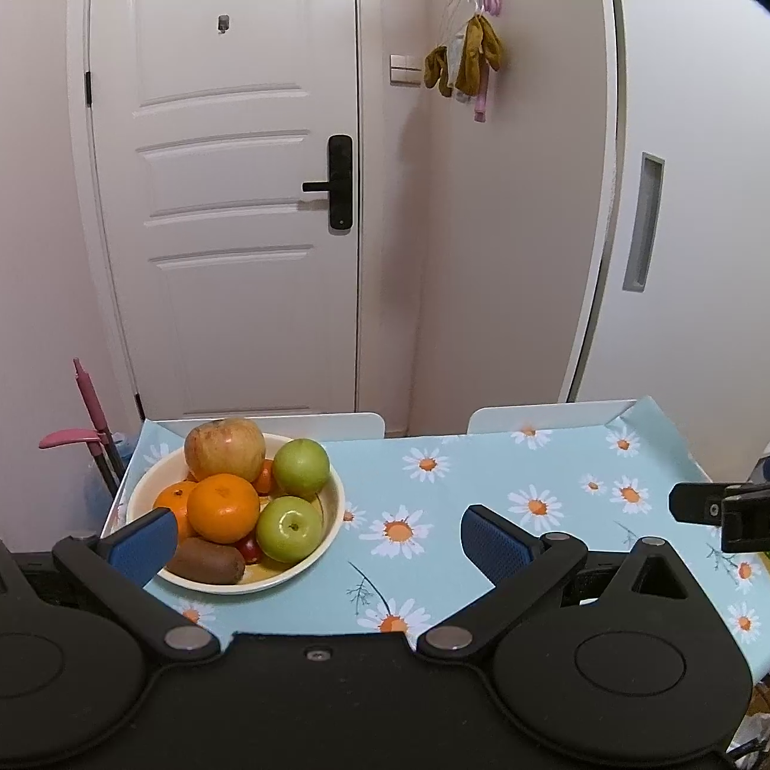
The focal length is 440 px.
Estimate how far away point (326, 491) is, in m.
0.416
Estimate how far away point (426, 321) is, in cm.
128.3
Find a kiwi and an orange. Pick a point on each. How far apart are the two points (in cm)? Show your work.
Kiwi: pixel (198, 560), depth ≈ 32.1 cm
Orange: pixel (224, 501), depth ≈ 32.7 cm
Difference in the image plane ≈ 5.1 cm
Depth difference = 32.7 − 32.1 = 0.6 cm
Total distance = √(difference in the image plane² + depth difference²) = √(5.1² + 0.6²) = 5.1 cm
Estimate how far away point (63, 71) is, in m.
0.803
